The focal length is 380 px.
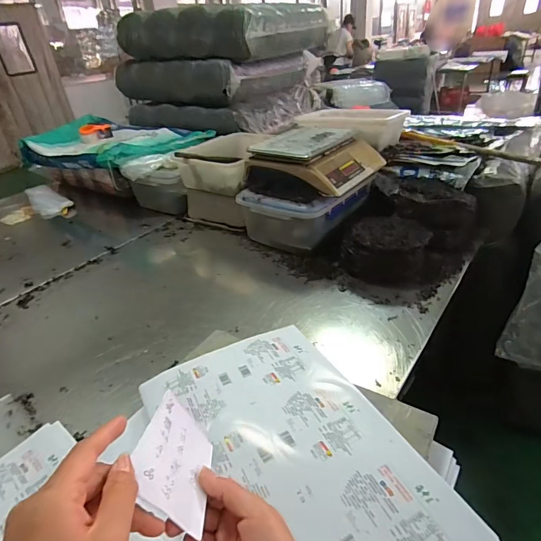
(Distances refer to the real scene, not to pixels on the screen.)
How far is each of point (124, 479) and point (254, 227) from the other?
1.053 m

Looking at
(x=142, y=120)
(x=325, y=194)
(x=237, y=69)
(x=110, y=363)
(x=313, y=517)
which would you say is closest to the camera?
(x=313, y=517)

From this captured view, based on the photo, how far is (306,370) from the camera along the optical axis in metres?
0.701

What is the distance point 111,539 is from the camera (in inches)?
9.09

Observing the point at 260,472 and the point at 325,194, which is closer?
the point at 260,472

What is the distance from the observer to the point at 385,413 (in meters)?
0.610

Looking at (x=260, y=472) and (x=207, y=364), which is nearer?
(x=260, y=472)

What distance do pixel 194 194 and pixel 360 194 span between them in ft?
2.007

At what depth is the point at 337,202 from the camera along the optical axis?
43.72 inches

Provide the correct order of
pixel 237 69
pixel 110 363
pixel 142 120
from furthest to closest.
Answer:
1. pixel 142 120
2. pixel 237 69
3. pixel 110 363

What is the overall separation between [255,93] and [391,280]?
4.569 ft

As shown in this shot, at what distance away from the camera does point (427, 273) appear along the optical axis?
102.9cm

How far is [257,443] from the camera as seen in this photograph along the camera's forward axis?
58.7 centimetres

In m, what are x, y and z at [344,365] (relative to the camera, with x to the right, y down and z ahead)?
(0.151, 0.196, 0.783)

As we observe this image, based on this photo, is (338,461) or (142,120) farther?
(142,120)

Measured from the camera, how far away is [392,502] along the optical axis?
19.52 inches

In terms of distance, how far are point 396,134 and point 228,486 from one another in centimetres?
140.9

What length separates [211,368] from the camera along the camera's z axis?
71.7 cm

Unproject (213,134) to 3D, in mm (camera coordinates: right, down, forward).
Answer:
(-273, -652, 1823)

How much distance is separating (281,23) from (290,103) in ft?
1.540

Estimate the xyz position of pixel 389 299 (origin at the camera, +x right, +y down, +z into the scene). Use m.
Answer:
(0.300, 0.072, 0.959)

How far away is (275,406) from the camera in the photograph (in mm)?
634

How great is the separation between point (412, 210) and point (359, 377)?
56.8 centimetres
